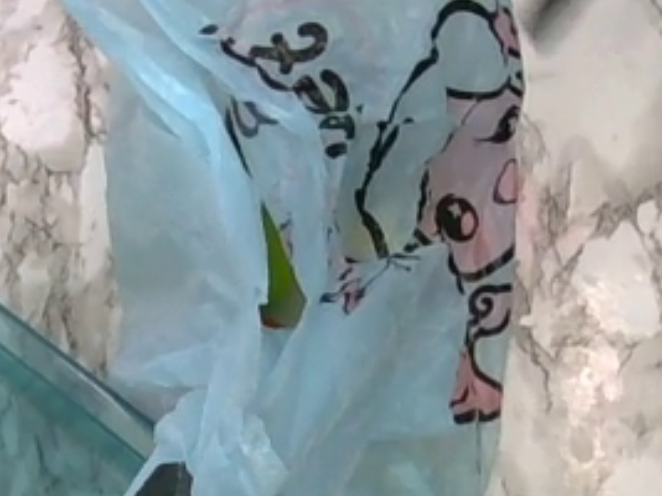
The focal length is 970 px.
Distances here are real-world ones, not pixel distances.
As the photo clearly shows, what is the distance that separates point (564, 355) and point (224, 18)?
227 mm

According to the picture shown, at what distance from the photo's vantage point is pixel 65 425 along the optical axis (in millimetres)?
458

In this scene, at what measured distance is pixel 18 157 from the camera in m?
0.514

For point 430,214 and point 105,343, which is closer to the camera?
point 430,214

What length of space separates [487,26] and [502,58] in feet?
0.055

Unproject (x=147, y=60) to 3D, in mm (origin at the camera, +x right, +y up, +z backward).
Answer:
(-60, 60, -321)

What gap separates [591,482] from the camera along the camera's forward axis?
1.476 feet

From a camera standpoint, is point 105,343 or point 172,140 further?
point 105,343

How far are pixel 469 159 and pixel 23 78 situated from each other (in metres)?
0.252

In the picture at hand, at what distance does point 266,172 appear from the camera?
0.984ft

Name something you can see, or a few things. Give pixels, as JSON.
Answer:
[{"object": "bag", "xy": [202, 460]}]

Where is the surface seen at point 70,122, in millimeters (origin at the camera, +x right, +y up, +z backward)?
(-140, 66, -521)

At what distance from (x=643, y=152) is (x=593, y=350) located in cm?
10.8

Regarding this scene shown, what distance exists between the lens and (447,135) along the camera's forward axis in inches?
16.70

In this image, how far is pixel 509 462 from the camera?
453 millimetres

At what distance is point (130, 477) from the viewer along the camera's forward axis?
0.449 meters

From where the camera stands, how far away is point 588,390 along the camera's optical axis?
466 millimetres
